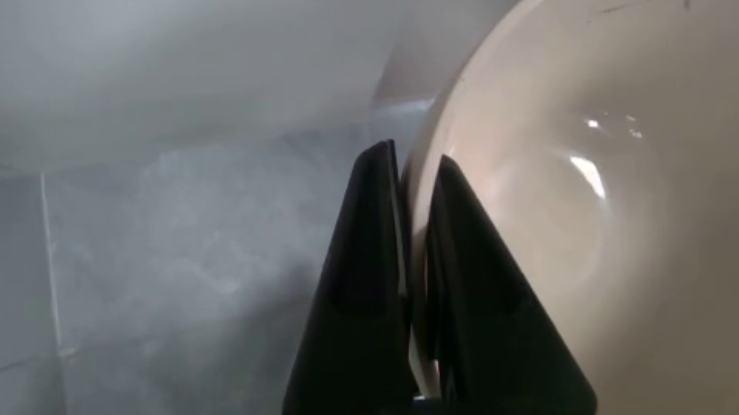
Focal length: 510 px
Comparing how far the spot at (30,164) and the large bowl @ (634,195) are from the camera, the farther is the spot at (30,164).
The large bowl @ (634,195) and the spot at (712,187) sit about 2.2 centimetres from each other.
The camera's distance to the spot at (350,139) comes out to 70.0 centimetres.
